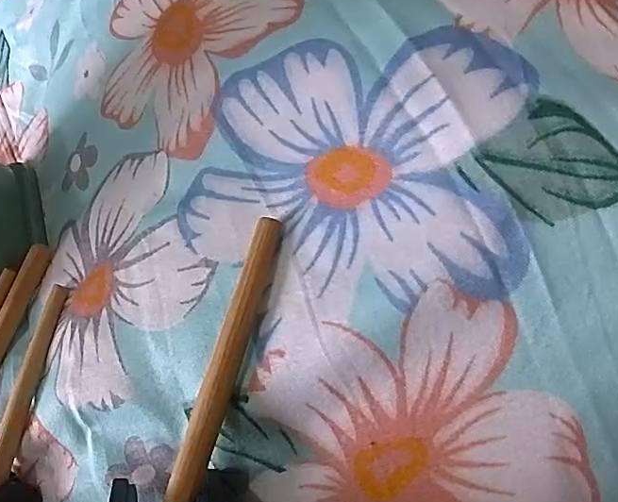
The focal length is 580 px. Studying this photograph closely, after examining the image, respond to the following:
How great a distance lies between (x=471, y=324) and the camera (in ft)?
0.303

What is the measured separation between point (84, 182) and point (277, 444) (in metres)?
0.099

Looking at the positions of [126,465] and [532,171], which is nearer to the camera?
[532,171]

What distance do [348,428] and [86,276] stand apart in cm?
8.4

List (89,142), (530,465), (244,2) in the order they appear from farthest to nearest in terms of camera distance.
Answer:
1. (89,142)
2. (244,2)
3. (530,465)

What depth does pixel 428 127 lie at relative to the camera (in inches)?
4.13

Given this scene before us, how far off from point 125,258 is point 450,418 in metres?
0.088

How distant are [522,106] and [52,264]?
0.431ft

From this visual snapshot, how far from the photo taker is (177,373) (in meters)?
0.120

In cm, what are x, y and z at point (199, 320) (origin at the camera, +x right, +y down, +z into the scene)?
(-2.3, 1.5, 12.1)

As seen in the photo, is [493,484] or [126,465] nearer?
[493,484]

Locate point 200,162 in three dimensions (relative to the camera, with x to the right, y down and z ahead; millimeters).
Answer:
(-25, -21, 134)

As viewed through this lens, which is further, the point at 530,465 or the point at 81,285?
the point at 81,285

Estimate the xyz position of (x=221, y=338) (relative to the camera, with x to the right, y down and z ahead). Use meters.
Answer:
(-0.017, 0.017, 0.113)

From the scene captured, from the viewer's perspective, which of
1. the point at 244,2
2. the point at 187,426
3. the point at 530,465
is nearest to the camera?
the point at 530,465

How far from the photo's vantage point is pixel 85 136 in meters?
0.165

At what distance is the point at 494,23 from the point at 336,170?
0.046 meters

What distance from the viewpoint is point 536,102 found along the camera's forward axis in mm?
96

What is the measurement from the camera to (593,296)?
8.4 centimetres

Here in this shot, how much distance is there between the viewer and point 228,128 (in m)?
0.131

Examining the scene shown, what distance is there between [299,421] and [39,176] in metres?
0.129

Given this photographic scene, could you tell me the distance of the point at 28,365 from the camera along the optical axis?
0.461ft

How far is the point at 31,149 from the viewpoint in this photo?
187mm
